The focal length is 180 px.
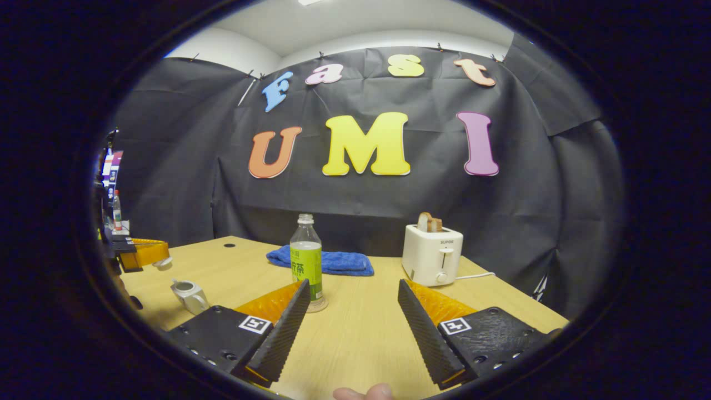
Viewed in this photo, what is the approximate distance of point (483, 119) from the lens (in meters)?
0.529

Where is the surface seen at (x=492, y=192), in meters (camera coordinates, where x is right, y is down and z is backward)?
(0.502, -0.049, -0.524)

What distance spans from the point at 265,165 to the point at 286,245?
0.479m

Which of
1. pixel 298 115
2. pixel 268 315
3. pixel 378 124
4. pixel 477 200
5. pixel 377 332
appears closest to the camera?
pixel 268 315

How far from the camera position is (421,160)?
619mm

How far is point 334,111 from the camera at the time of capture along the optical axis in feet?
2.449

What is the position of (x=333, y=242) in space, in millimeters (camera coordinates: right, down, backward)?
(-99, 175, -694)

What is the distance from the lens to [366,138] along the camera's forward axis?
0.686 meters

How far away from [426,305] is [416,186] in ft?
1.869

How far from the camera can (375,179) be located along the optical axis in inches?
26.00

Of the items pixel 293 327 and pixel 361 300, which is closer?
pixel 293 327

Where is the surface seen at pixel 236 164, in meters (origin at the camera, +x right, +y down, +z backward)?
(-0.719, -0.268, -0.853)

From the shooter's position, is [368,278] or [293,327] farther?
[368,278]

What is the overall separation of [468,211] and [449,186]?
0.129m

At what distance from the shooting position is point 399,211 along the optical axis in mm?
630

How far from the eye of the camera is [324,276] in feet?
1.572

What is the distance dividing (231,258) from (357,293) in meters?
0.464

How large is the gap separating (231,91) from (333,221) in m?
1.433

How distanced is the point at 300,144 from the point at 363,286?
712 mm

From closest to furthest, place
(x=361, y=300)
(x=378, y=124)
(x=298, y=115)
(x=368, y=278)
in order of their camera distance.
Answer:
(x=361, y=300) → (x=368, y=278) → (x=378, y=124) → (x=298, y=115)

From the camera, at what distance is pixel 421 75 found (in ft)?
2.157

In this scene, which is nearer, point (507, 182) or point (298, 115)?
point (507, 182)

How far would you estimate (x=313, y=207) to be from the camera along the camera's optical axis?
70.7 centimetres
